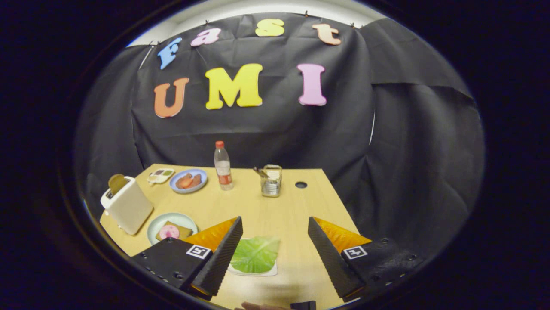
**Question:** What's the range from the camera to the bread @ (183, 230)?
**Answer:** 275 mm

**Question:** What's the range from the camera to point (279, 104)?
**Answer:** 747 mm

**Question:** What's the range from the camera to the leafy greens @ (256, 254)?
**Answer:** 263 mm

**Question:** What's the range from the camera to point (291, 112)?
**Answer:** 768 mm

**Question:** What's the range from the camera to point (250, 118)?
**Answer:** 778 mm

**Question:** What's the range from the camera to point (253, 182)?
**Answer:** 633 mm

